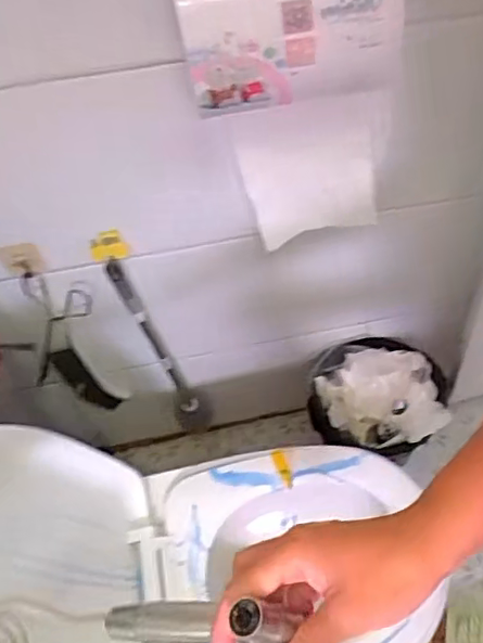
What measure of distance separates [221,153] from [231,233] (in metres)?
0.144

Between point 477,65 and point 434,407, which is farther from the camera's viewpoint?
point 434,407

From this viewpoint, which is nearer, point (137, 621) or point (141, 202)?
point (137, 621)

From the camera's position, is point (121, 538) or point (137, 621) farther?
point (121, 538)

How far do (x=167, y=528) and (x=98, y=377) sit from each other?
418 millimetres

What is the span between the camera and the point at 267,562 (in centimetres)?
34.4

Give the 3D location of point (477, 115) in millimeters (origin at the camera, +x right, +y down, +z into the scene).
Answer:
(327, -286, 832)

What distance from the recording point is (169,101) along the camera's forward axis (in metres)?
0.804

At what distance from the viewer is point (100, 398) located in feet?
4.292

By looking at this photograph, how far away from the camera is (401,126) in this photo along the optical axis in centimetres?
83.1

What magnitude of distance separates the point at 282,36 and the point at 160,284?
531 millimetres

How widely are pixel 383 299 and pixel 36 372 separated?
0.663 meters

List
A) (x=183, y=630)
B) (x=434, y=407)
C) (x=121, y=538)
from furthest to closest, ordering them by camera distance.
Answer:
1. (x=434, y=407)
2. (x=121, y=538)
3. (x=183, y=630)

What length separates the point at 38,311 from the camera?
106.6cm

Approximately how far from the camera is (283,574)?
0.335 metres

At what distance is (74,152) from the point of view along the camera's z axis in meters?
0.858

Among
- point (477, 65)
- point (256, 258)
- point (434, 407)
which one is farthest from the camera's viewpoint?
point (434, 407)

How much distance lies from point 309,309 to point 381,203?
0.955 feet

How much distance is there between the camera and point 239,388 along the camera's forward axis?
1.457m

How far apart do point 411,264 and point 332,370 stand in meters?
0.259

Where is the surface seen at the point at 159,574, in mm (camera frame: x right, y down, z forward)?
(-114, 360, 903)

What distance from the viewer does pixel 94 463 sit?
2.788 feet

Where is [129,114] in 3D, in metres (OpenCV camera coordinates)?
(-0.138, -0.263, 0.815)
